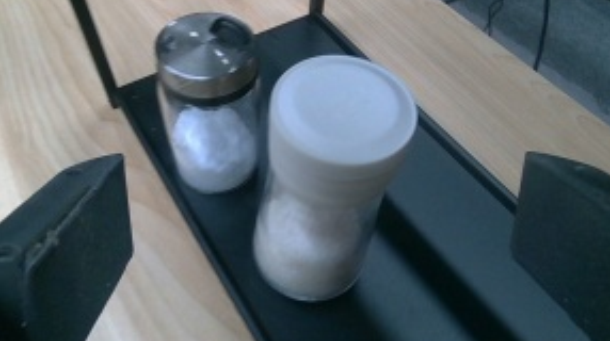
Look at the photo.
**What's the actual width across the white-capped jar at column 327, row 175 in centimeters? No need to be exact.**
5 centimeters

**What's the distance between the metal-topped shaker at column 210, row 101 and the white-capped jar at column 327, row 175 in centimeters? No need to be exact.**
9 centimeters

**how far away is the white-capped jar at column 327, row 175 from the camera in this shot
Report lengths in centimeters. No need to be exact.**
17 centimeters

